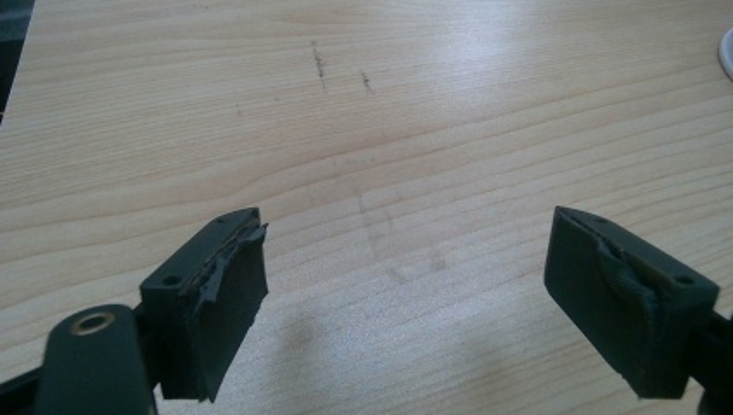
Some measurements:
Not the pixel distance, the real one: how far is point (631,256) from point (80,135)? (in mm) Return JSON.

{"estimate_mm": 205}

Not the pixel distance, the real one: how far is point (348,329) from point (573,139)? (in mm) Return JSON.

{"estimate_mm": 131}

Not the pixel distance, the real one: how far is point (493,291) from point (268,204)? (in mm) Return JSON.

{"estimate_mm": 90}

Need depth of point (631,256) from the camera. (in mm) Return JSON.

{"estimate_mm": 71}

